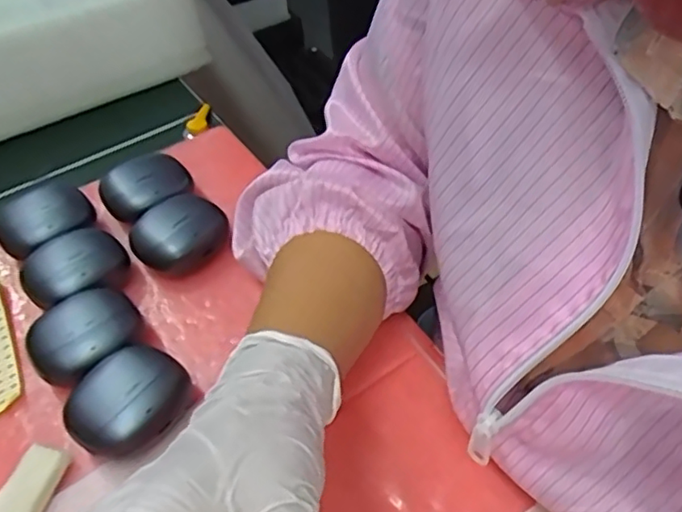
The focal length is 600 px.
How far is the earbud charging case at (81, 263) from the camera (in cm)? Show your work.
Opposite edges: (20, 281), (125, 249)
Actual span ≈ 6.8 cm
Apparent span = √((125 - 20)² + (281 - 249)²) = 110 px
Distance = focal length · actual span / apparent span = 600 · 6.8 / 110 = 37.1 cm
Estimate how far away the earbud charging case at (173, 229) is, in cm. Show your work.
Opposite edges: (210, 201), (147, 265)
Actual span ≈ 5.8 cm
Apparent span = √((210 - 147)² + (265 - 201)²) = 90 px
Distance = focal length · actual span / apparent span = 600 · 5.8 / 90 = 38.7 cm
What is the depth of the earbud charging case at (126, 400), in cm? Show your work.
Opposite edges: (81, 446), (171, 356)
Actual span ≈ 6.6 cm
Apparent span = √((171 - 81)² + (446 - 356)²) = 127 px
Distance = focal length · actual span / apparent span = 600 · 6.6 / 127 = 31.2 cm
